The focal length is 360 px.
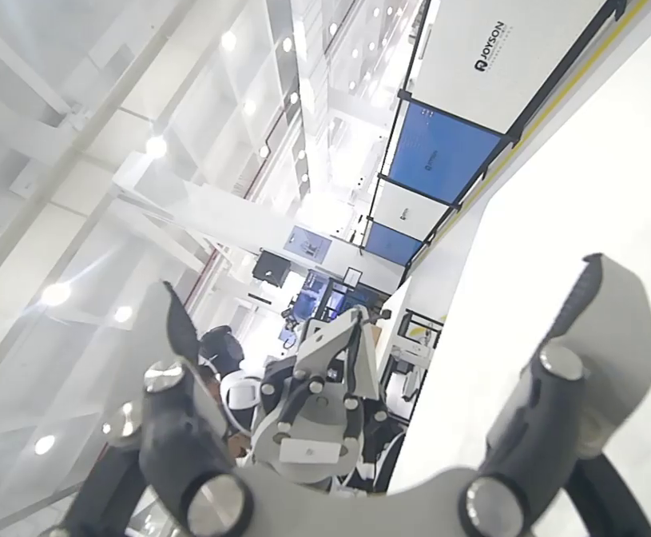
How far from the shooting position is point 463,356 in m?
0.501

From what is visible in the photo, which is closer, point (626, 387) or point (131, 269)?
point (626, 387)

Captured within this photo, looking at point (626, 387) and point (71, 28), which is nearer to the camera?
point (626, 387)

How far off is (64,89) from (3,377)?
242.7 centimetres

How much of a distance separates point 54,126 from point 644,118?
12.869ft

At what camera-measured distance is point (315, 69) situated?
204.32 inches

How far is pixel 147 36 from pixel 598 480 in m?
4.318

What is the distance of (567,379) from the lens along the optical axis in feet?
0.206

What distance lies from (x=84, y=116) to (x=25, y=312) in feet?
5.266

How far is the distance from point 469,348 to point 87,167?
3576mm

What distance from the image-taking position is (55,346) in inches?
154.76

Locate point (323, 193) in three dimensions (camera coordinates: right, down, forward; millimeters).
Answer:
(31, -1209, 5786)

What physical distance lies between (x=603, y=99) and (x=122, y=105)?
3.796m

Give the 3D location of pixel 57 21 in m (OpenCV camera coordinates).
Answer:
(-1.876, -1.789, 2.903)

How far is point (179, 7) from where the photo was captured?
11.223 feet

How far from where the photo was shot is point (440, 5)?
6.660 ft

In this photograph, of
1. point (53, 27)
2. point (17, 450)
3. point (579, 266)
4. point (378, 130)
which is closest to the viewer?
point (579, 266)

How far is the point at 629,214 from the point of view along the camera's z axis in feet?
0.796

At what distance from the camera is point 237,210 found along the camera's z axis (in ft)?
12.889

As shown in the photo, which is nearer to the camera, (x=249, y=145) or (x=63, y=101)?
(x=63, y=101)

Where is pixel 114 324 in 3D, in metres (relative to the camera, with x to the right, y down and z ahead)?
(-2.254, 0.611, 4.496)

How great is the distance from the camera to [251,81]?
14.532ft

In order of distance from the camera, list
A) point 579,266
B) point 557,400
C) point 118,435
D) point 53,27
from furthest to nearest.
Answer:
point 53,27, point 579,266, point 118,435, point 557,400
